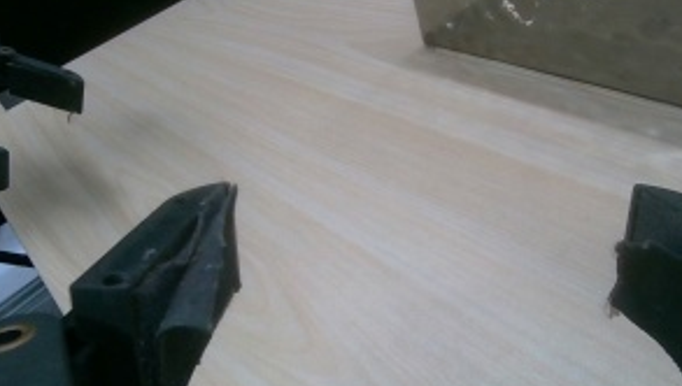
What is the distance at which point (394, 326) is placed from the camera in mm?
194

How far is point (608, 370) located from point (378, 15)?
12.29 inches

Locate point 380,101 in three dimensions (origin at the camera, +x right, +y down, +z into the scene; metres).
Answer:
(0.025, -0.056, 0.306)

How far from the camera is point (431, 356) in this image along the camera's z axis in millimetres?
180

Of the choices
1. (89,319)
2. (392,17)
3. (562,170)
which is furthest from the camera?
(392,17)

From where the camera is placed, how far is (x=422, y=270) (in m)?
0.21

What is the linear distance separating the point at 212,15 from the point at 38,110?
0.586 ft

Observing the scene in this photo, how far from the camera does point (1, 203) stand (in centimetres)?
35.1

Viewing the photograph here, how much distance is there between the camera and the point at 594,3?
0.22 meters

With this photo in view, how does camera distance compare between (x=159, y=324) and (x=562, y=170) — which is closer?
(x=159, y=324)

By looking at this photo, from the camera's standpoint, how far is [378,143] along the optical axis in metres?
0.28

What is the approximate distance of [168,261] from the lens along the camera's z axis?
0.08 metres

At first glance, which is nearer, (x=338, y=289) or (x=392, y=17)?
(x=338, y=289)

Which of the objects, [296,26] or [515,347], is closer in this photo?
[515,347]

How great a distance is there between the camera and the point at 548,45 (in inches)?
10.12

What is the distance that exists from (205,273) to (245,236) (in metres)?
0.18

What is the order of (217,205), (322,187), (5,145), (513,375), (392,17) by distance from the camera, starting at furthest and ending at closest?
(5,145), (392,17), (322,187), (513,375), (217,205)

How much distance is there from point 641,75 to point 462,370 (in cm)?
16.4

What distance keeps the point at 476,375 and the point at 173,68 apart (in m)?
0.36

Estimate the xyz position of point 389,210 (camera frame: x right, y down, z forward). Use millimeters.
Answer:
(23, 8, 238)

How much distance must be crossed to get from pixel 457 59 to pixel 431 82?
0.03 metres

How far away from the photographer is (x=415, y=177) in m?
0.25

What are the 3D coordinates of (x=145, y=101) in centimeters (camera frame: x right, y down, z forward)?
(-15.2, -7.2, 40.5)
